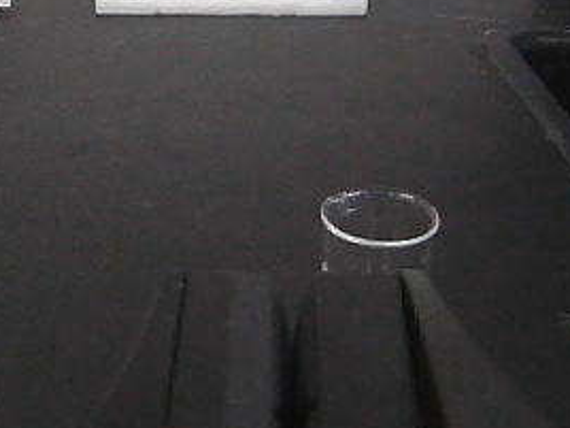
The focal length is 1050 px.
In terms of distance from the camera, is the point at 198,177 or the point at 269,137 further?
the point at 269,137

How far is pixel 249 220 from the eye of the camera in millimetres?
532

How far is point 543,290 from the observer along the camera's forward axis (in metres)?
0.485

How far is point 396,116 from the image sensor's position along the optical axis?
0.656 m

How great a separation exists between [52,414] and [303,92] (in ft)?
1.105

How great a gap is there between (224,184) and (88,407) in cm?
18.8

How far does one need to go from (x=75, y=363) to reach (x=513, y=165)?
0.288 meters

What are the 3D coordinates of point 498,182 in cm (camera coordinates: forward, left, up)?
(58.1, -11.7, 1.8)

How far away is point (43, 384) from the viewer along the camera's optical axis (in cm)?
41.4

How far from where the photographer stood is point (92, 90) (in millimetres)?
669

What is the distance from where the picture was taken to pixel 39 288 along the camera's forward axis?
471 millimetres

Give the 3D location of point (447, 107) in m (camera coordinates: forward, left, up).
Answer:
(0.670, -0.104, 0.067)

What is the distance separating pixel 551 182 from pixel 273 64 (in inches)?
8.90

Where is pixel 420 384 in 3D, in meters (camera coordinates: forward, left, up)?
(0.098, -0.012, -0.015)

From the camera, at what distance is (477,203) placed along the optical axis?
0.558 meters

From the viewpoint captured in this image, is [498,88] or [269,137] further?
[498,88]

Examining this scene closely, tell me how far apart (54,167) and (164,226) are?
0.090 m

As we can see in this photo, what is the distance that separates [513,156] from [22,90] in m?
0.307

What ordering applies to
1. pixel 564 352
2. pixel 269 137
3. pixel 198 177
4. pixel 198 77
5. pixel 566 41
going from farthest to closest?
1. pixel 566 41
2. pixel 198 77
3. pixel 269 137
4. pixel 198 177
5. pixel 564 352

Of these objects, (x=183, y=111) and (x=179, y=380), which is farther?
(x=183, y=111)

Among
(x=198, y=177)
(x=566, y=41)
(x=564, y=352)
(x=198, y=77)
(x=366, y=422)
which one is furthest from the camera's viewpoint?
(x=566, y=41)

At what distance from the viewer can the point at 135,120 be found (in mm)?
633

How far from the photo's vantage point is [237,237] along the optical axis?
1.695 ft
